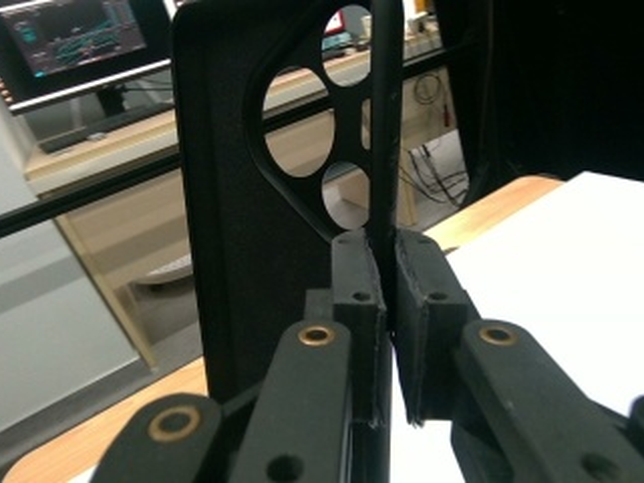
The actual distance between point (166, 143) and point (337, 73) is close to 0.6m.
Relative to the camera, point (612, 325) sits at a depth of 0.4m.
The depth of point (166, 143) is 1.3m.
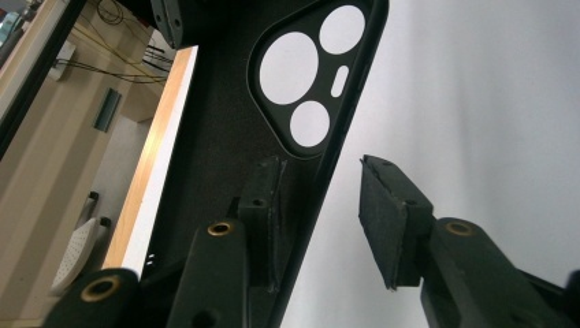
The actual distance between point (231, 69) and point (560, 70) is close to 0.2m.
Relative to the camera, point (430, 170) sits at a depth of 0.2m.
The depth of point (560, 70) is 0.2m.
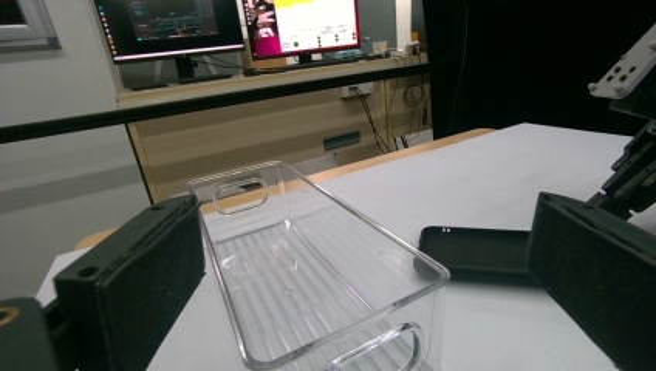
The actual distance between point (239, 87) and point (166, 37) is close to 0.5m.
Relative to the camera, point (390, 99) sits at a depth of 1.8m.
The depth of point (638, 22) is 1.0m.
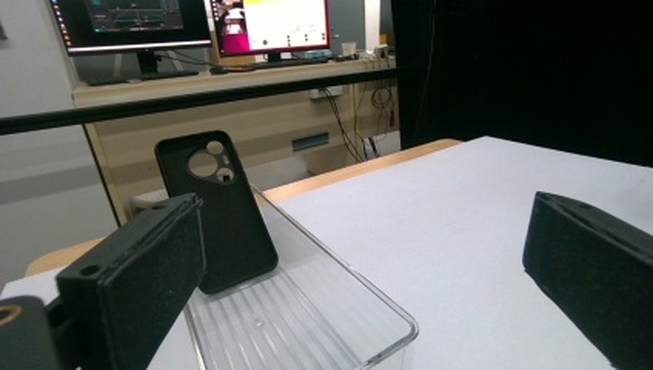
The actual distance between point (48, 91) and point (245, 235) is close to 1.2m.
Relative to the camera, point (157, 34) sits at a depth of 1.5m.
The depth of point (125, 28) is 1.5m.
